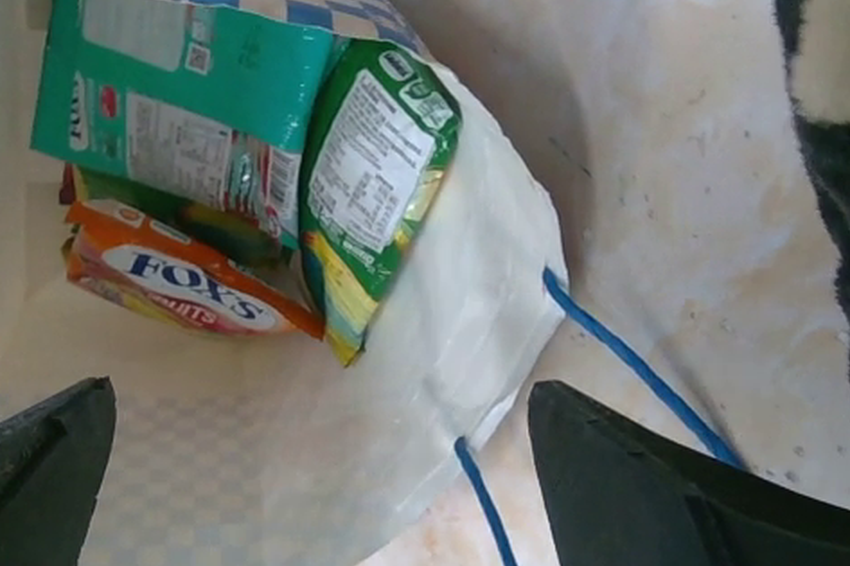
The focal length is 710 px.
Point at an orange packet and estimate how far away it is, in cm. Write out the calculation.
Position in the image: (130, 257)
Edges: (76, 233), (288, 331)
Span in pixels = √((288 - 76)² + (331 - 233)²) = 234 px
Actual span ≈ 12.2 cm
Depth = focal length × actual span / span in pixels = 710 × 12.2 / 234 = 37.0 cm
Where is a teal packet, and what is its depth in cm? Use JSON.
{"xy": [182, 99], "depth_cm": 34.8}
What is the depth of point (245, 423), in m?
0.397
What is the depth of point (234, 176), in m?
0.359
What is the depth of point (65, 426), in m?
0.123
